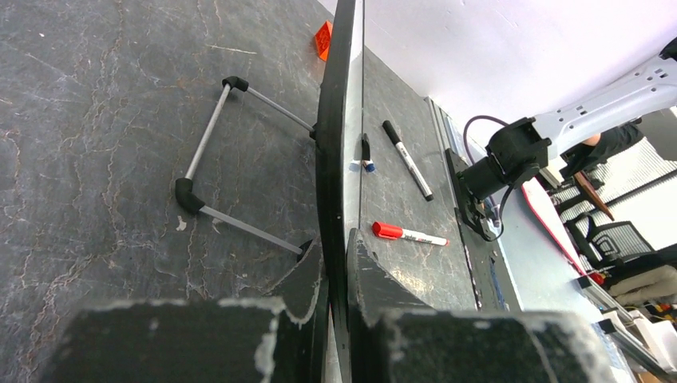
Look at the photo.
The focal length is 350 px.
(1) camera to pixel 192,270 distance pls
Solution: 208 mm
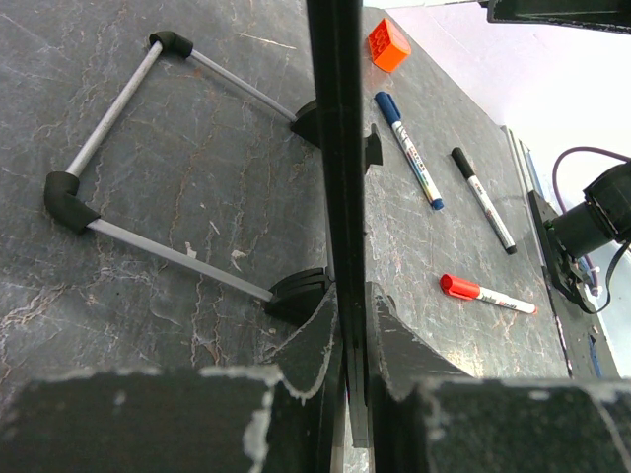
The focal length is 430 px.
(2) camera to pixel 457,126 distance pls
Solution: 575 mm
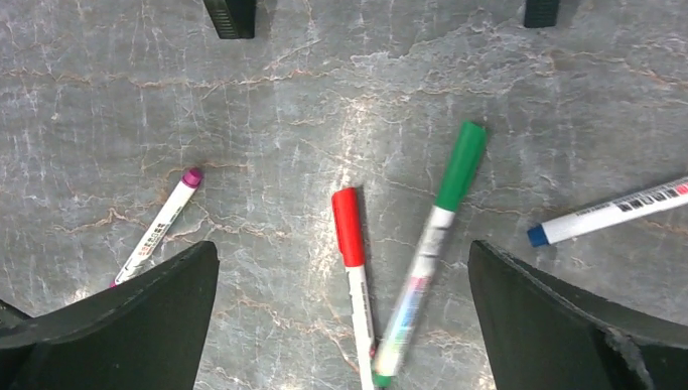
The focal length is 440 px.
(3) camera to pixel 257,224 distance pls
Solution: 258 mm
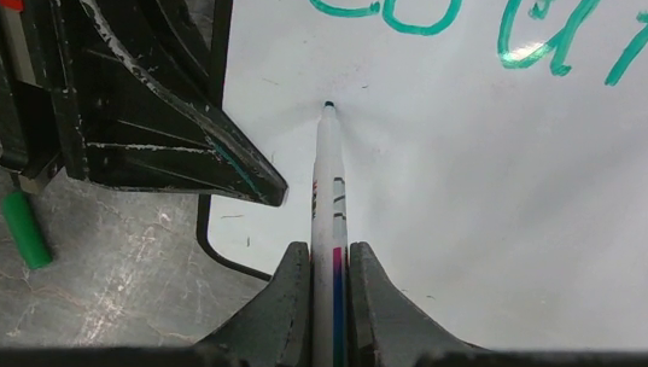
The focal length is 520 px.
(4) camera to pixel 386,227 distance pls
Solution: 220 mm
